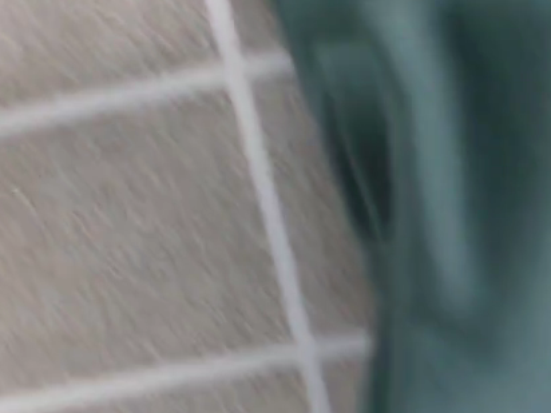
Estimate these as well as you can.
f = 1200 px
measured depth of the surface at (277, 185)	15.6 cm
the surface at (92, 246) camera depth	16.3 cm
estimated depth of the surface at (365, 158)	15.1 cm
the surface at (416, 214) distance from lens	14.5 cm
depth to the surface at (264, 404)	16.3 cm
